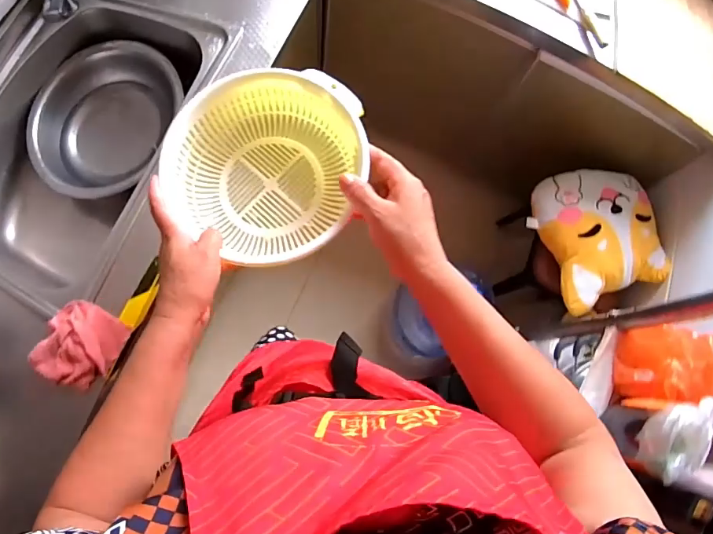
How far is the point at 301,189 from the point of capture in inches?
21.00

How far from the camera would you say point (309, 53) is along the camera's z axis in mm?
1155

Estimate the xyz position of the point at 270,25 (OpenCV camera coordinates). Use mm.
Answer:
(-131, -405, 731)

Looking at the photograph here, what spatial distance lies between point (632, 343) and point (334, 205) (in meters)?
0.502

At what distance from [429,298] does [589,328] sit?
62.4 cm

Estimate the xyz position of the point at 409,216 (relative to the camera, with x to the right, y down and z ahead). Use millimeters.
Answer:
(46, -43, 420)

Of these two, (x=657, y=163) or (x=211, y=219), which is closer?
(x=211, y=219)

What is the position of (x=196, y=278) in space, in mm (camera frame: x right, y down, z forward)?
(-136, 11, 400)

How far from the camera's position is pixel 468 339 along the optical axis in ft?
1.324

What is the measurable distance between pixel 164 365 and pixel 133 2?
70.4 centimetres

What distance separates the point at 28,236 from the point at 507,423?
897 mm

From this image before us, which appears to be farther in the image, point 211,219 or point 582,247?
point 582,247

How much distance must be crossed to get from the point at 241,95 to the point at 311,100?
8.0cm

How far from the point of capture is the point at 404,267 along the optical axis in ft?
1.360

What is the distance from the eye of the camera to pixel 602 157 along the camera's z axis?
1.219 metres

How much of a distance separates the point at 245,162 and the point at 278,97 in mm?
85

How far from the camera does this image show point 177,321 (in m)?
0.392

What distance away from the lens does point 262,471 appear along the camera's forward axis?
263 millimetres

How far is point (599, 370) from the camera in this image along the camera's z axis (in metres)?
0.648

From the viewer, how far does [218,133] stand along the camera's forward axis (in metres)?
0.522
